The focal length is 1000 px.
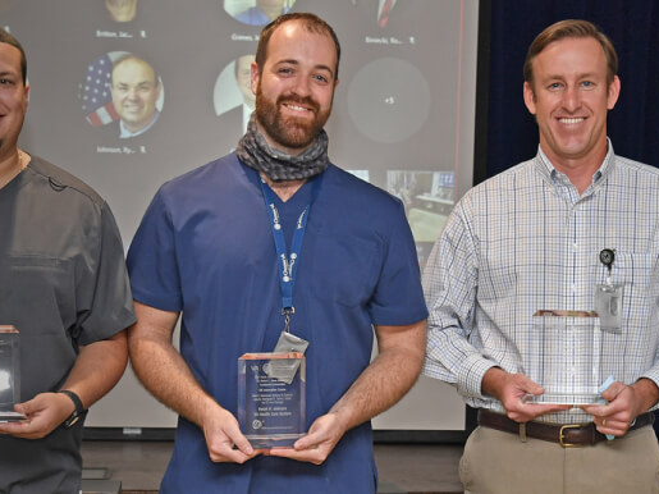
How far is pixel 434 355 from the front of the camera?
2.73m

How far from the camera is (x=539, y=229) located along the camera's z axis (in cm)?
272

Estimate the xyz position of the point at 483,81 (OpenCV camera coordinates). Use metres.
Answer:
(0.86, -0.93, 5.63)

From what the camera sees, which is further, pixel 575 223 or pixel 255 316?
pixel 575 223

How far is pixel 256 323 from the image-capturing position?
2.24 meters

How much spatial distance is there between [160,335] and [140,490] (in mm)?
2528

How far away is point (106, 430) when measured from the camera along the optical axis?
557cm

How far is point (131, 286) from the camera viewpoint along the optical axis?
2.33 meters

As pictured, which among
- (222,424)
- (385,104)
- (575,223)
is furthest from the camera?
(385,104)

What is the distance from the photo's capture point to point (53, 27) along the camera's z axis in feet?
17.7

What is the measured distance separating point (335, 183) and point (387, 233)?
0.56 feet

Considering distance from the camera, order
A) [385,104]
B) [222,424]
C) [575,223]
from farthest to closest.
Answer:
[385,104]
[575,223]
[222,424]

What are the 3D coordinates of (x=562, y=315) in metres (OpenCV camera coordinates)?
(0.57, 0.17, 2.46)

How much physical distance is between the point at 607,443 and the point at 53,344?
147cm

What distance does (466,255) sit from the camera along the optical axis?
110 inches

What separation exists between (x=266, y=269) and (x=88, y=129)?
138 inches

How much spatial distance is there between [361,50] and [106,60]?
140 cm

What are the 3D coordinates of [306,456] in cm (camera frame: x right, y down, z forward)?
(-5, 45, 214)

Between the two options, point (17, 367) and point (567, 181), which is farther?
point (567, 181)

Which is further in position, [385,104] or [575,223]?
[385,104]

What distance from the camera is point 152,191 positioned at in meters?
5.56

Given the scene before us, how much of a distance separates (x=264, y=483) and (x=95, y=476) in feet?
8.91

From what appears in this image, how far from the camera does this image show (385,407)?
2.30 meters
